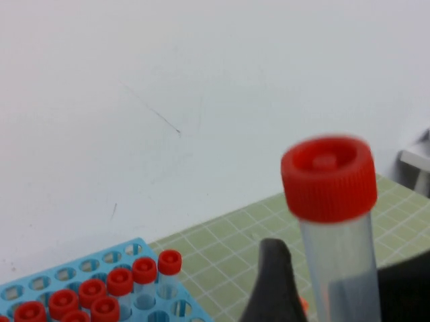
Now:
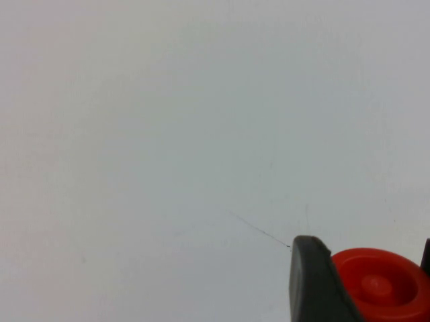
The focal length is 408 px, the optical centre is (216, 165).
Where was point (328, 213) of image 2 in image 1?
[223, 108]
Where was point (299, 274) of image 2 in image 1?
on the gripper
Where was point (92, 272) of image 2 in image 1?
out of view
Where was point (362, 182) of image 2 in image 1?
[259, 85]
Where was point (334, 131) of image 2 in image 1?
[245, 30]
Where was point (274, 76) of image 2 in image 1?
out of view
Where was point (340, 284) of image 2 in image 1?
on the gripper
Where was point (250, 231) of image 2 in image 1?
[147, 112]
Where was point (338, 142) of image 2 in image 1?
[246, 41]
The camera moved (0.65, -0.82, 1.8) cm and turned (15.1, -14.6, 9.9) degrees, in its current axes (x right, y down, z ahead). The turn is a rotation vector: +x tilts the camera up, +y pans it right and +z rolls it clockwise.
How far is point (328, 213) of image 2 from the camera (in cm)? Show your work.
Match in image 1: (223, 108)
Lens distortion: small
Without the rotation = (223, 108) rotated by (-15.1, 14.6, -9.9) degrees = (329, 206)
Parallax in y = 206 - 213 = -7 px, too small to triangulate
Depth ≈ 61.5 cm
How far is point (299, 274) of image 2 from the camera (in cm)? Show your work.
Match in image 1: it moves with the camera, so can't triangulate
Depth ≈ 9.2 cm
